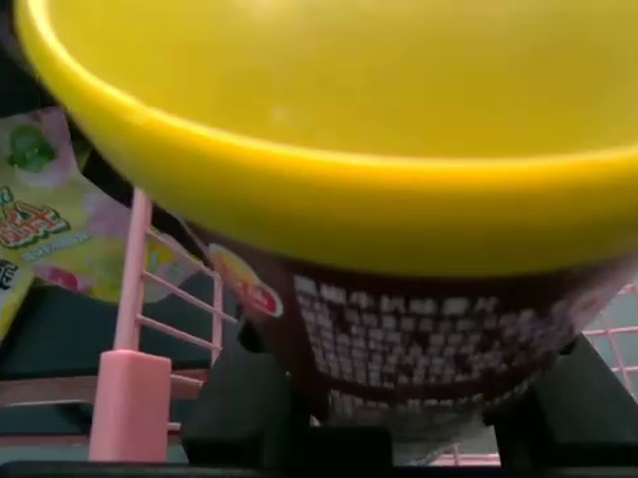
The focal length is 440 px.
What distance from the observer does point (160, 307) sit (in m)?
0.443

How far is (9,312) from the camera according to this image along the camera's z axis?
0.479 metres

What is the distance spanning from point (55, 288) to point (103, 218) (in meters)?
0.213

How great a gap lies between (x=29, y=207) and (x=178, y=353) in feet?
0.563

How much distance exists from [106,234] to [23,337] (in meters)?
0.225

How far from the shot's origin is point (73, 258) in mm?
380

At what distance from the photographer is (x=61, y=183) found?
0.313 metres

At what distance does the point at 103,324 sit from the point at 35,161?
203mm

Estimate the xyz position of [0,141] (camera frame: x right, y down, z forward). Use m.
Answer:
(-0.219, -0.068, 0.320)

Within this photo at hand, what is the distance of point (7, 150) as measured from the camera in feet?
1.050

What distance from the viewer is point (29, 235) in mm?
365

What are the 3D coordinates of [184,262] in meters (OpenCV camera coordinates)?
(-0.126, 0.022, 0.424)

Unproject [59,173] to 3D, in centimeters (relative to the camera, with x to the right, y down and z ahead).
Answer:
(-17.5, -4.4, 31.0)

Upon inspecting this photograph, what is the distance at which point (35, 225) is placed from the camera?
1.158ft

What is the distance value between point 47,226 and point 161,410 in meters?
0.241

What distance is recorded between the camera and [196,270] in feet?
1.421

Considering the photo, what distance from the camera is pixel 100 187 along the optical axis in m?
0.320
